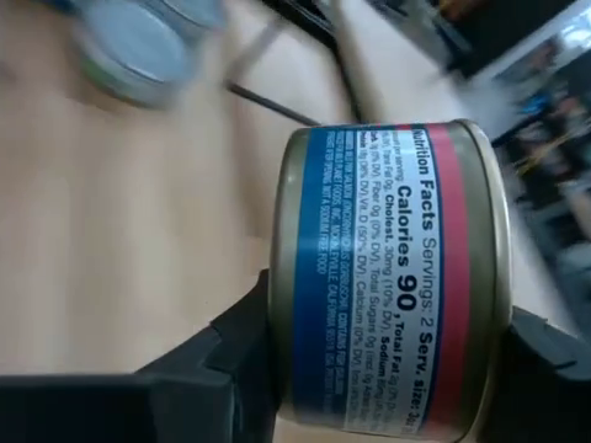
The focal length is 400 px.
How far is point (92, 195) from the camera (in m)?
0.252
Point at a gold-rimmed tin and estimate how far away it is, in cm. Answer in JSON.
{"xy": [389, 277], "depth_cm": 7.8}
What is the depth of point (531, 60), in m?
3.344
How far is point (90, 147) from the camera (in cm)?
26.7
